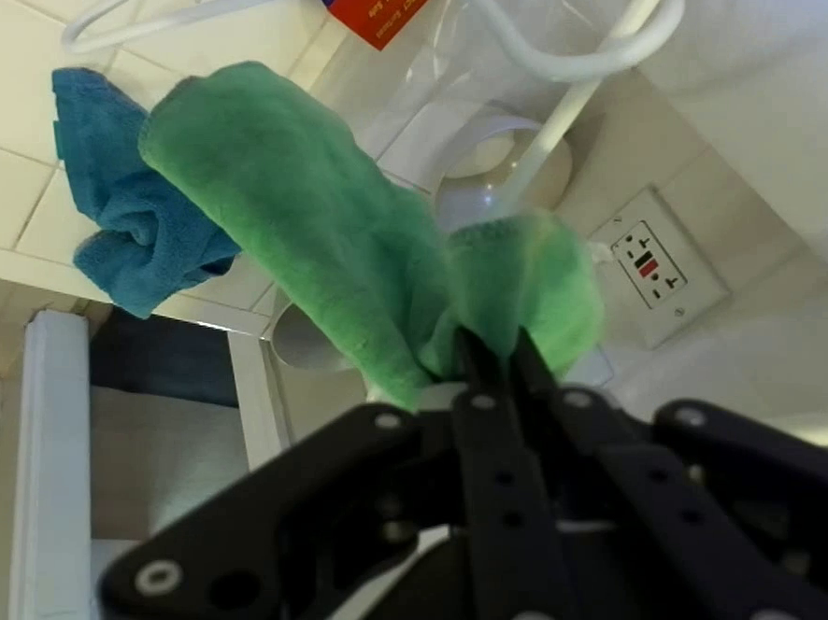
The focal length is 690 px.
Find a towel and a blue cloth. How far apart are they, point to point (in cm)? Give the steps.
Towel: at (321, 199), depth ≈ 18.1 cm
Blue cloth: at (135, 199), depth ≈ 52.6 cm
Offset across the image ≈ 17.5 cm
Depth offset = 52.6 - 18.1 = 34.5 cm
Straight-line distance = sqrt(offset across the image^2 + depth offset^2) = sqrt(17.5^2 + 34.5^2) = 38.7 cm
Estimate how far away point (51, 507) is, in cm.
177.4
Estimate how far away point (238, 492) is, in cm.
10.1
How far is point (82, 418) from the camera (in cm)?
198.8
